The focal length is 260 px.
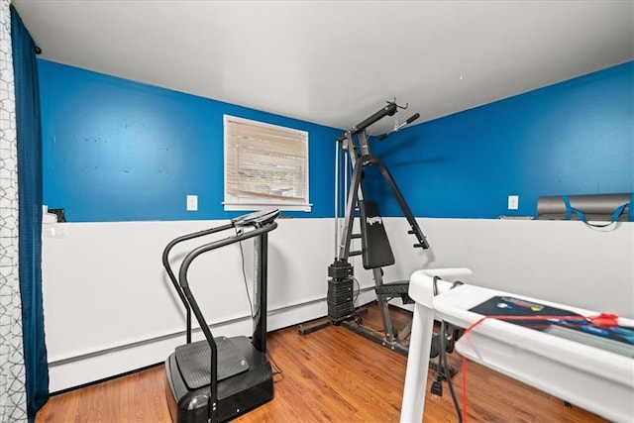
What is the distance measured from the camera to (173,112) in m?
2.12

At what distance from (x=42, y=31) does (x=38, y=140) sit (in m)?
0.59

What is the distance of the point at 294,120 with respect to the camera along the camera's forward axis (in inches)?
111

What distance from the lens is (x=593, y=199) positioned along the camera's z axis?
1821mm

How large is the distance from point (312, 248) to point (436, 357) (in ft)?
4.66

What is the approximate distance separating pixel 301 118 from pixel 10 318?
2.51 meters

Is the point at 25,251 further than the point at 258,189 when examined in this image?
No

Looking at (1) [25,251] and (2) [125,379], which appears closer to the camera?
(1) [25,251]

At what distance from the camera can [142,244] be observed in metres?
1.88

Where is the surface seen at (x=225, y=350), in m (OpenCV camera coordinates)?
(-0.60, 0.91, 1.74)

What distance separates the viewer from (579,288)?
1.73 meters

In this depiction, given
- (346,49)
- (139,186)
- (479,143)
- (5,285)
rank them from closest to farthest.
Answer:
(5,285), (346,49), (139,186), (479,143)

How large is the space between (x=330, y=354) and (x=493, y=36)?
239 cm

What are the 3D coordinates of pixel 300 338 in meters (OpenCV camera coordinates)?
(-0.15, 1.15, 2.40)

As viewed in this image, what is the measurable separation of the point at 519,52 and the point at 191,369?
273 cm

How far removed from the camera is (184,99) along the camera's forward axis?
2172 millimetres

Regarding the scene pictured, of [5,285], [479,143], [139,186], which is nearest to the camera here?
[5,285]

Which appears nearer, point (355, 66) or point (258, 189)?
point (355, 66)

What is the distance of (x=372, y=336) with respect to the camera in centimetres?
230

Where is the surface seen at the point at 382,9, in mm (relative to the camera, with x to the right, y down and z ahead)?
(318, -976, 1273)

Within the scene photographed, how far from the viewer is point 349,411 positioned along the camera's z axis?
1.50m

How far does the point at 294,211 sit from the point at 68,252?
1764 millimetres

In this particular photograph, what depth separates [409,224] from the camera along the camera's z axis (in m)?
2.74
